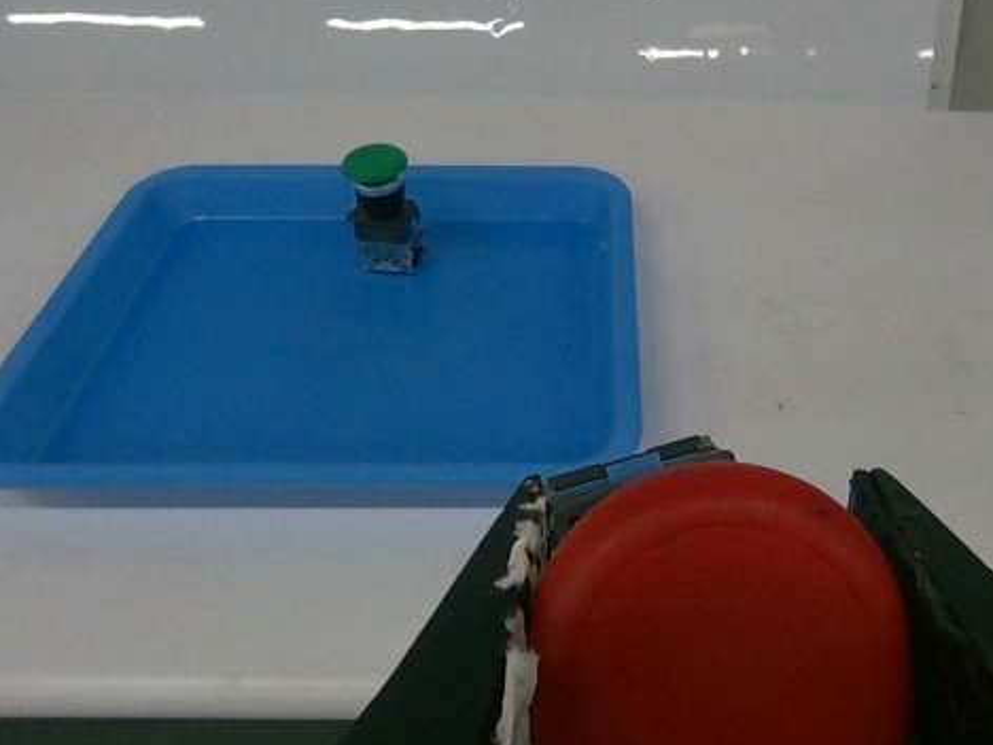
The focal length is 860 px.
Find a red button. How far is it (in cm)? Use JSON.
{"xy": [720, 633], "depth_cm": 7.6}
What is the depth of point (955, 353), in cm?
49.8
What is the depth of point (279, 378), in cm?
45.6
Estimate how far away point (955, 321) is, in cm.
51.8
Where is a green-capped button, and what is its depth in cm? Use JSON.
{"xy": [372, 187], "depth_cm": 47.9}
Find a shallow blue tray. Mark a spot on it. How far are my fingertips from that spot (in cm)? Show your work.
Where the fingertips would meet: at (703, 515), depth: about 10.0 cm
Shallow blue tray: at (588, 421), depth: about 44.0 cm
Forward = object depth - fingertip depth = 44.0 - 10.0 = 34.0 cm
Right of the fingertips: about -2.9 cm
Down from the fingertips: about 2.9 cm
Distance = sqrt(forward^2 + right^2 + down^2) = sqrt(34.0^2 + (-2.9)^2 + 2.9^2) = 34.2 cm
